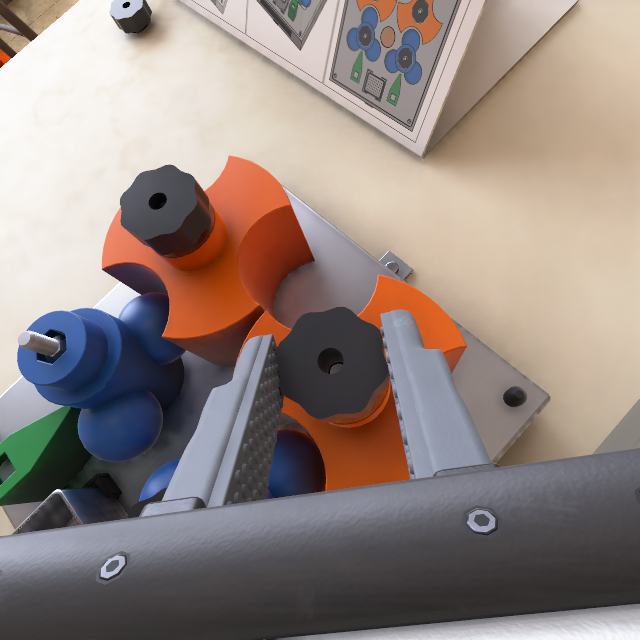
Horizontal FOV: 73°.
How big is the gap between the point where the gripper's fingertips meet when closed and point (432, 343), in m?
0.055

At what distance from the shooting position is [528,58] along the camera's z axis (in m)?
0.348

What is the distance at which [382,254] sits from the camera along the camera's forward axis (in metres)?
0.318

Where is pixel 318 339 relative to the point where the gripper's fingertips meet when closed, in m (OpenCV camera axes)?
(-0.005, -0.003, -0.008)

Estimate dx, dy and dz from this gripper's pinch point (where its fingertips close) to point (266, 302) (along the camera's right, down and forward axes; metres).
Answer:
(-0.036, -0.020, 0.107)

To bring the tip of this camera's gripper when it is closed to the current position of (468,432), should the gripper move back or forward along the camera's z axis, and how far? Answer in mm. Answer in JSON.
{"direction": "back", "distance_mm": 66}

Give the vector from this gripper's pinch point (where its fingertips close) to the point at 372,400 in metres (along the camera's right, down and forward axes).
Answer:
(0.013, 0.017, -0.009)

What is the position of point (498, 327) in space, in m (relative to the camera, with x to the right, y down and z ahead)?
(0.118, 0.005, 0.288)

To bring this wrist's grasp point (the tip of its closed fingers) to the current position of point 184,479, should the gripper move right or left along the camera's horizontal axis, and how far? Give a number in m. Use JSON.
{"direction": "left", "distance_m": 0.033}

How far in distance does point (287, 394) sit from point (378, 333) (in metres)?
0.036

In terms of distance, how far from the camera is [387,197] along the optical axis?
0.332m

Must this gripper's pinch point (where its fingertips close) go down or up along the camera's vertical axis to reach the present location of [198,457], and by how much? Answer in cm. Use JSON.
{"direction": "down", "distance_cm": 2.1}

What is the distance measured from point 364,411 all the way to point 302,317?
0.037m

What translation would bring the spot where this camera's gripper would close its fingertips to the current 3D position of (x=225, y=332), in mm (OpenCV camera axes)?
(-50, -4, 57)

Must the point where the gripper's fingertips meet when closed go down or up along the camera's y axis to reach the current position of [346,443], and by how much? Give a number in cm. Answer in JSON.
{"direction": "down", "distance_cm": 4.1}

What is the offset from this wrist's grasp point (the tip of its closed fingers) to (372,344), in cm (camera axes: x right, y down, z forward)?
(1.3, -0.2, -1.1)

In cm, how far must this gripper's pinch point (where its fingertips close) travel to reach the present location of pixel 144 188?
11.5

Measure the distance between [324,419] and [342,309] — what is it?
0.037 meters

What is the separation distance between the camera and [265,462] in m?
0.114

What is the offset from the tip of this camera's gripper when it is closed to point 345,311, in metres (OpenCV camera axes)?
(0.004, -0.013, -0.006)
